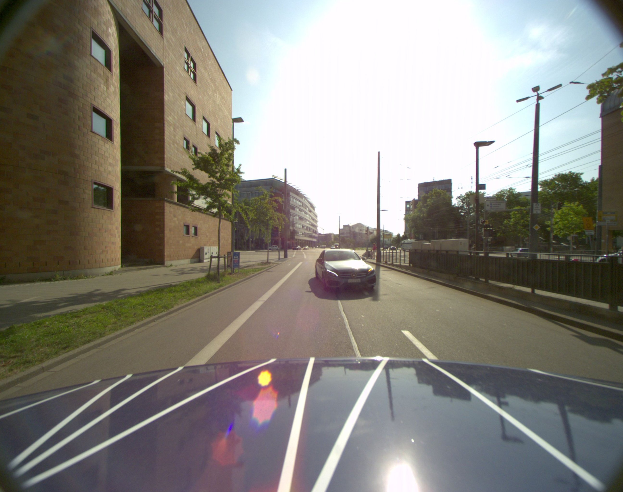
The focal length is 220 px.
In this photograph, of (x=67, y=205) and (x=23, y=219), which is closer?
(x=23, y=219)

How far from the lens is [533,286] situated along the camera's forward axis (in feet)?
17.1

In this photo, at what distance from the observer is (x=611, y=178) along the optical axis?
94.6 feet

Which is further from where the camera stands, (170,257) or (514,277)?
(170,257)

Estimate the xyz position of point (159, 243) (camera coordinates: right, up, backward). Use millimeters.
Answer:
(-9979, 285, -14233)

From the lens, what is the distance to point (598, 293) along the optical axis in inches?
157

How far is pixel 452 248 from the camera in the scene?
8457 mm

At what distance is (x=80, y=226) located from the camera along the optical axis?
919cm

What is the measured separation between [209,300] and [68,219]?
733cm

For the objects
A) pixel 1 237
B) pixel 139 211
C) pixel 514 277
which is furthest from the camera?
pixel 139 211

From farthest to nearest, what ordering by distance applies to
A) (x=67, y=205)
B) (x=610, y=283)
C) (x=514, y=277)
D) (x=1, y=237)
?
(x=67, y=205) > (x=1, y=237) > (x=514, y=277) > (x=610, y=283)

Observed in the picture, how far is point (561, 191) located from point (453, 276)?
243 ft

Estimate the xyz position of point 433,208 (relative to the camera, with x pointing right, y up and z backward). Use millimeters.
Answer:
(37790, 12456, -68508)

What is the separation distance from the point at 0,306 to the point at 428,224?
274 feet

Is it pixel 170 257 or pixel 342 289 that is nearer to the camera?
pixel 342 289

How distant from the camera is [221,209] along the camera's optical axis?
1042 cm

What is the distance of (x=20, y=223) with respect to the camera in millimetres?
7803

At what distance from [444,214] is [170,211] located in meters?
75.2

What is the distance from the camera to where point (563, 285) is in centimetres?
457

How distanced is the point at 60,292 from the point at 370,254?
23.3 meters

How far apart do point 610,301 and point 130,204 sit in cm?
2026

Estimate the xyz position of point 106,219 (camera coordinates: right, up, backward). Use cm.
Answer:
(-969, 136, -1025)

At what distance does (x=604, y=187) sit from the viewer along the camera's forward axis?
29.5 meters
